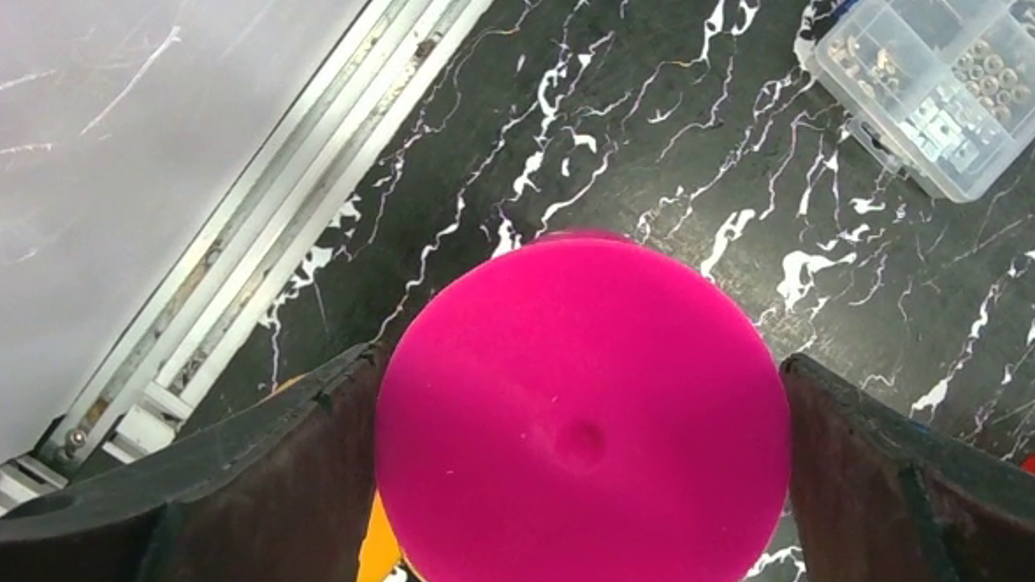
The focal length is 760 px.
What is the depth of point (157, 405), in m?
0.47
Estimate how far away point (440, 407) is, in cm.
13.2
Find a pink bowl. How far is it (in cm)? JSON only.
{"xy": [584, 415], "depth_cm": 13.1}
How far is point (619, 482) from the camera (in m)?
0.13
